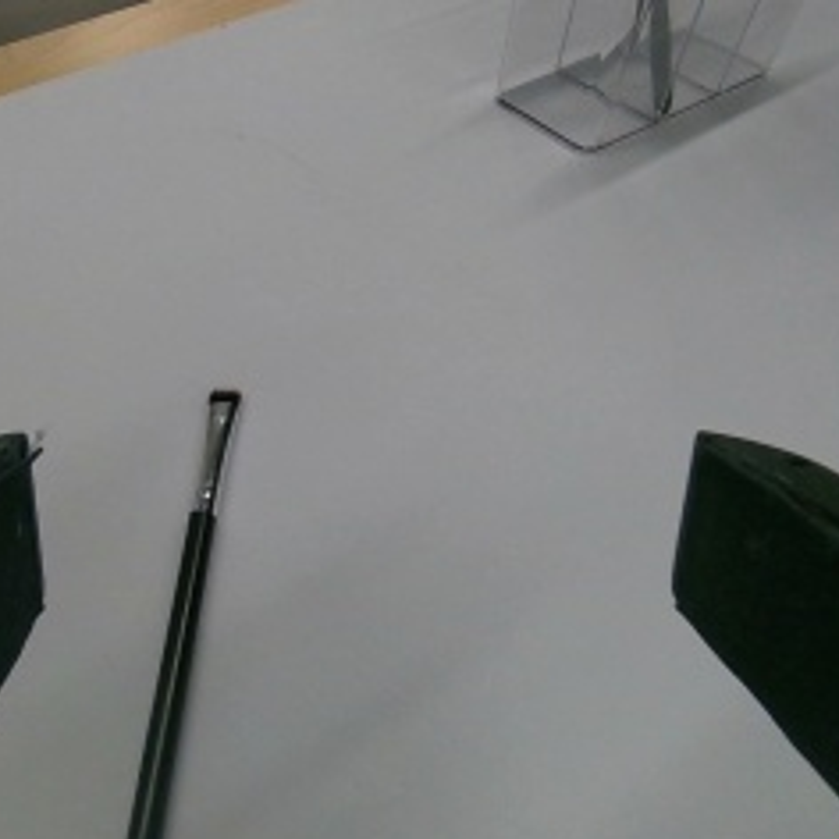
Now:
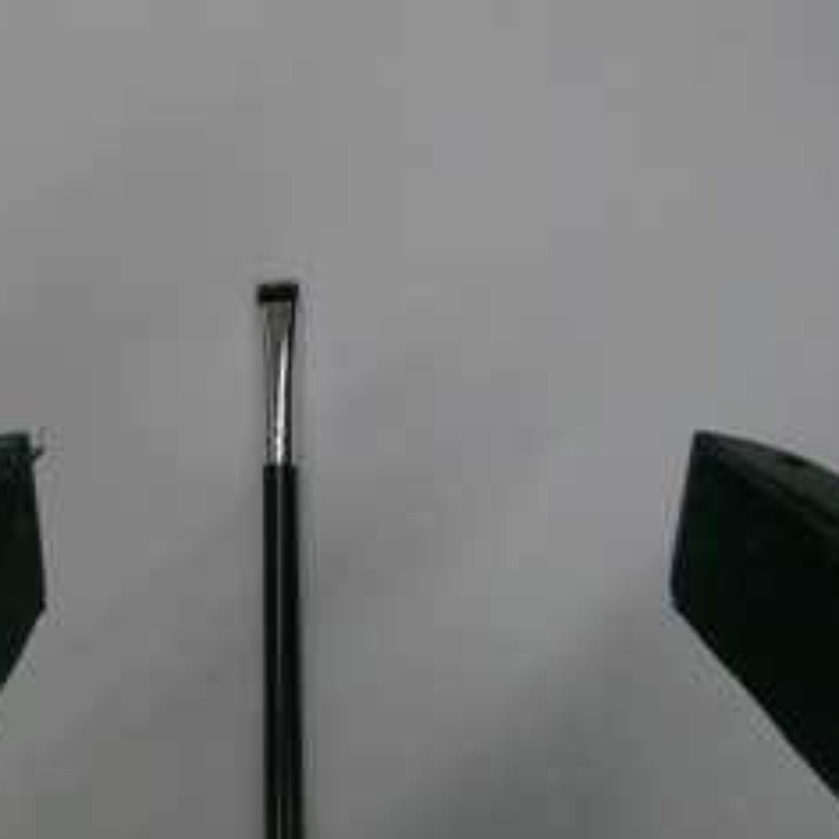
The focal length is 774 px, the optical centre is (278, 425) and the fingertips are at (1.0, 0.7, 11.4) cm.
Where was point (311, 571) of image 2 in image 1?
[214, 597]
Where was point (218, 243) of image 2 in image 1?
[184, 359]
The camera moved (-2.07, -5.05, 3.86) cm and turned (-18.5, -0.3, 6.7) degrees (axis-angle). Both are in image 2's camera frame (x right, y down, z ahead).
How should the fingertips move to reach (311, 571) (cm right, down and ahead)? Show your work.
In image 1: (214, 597)
Lens distortion: small
Without the rotation = (214, 597) rotated by (18.5, 0.3, -6.7) degrees = (225, 351)
Disparity in y = 351 - 571 = -220 px
Pixels from centre = 351 - 425 = -74 px
Depth = (focal length * move down - pixels from centre * move ahead) / disparity = (774 * (-5.05) - (-74) * 3.86) / (-220) = (-3908.7 - (-285.64)) / (-220) = -3623.06 / (-220) = 16.5 cm
Right of the camera = (x - centre x) * depth / focal length = (311 - 278) * 16.5 / 774 = 0.7 cm
Down from the camera = (y - centre y) * depth / focal length = (571 - 425) * 16.5 / 774 = 3.1 cm
From the fingertips = (right, down, depth) - fingertips = (0.7, 3.1, 16.5) - (1.0, 0.7, 11.4) = (-0.3, 2.4, 5.1) cm
Would the fingertips close on that exact spot? no
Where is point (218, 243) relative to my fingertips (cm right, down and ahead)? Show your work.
In image 1: (184, 359)
Lens distortion: small
Without the rotation = (184, 359) rotated by (18.5, 0.3, -6.7) degrees = (157, 104)
Disparity in y = 104 - 243 = -139 px
Pixels from centre = 104 - 425 = -321 px
Depth = (focal length * move down - pixels from centre * move ahead) / disparity = (774 * (-5.05) - (-321) * 3.86) / (-139) = (-3908.7 - (-1239.06)) / (-139) = -2669.64 / (-139) = 19.2 cm
Right of the camera = (x - centre x) * depth / focal length = (218 - 278) * 19.2 / 774 = -1.5 cm
Down from the camera = (y - centre y) * depth / focal length = (243 - 425) * 19.2 / 774 = -4.5 cm
From the fingertips = (right, down, depth) - fingertips = (-1.5, -4.5, 19.2) - (1.0, 0.7, 11.4) = (-2.5, -5.2, 7.8) cm
Would the fingertips close on that exact spot? no
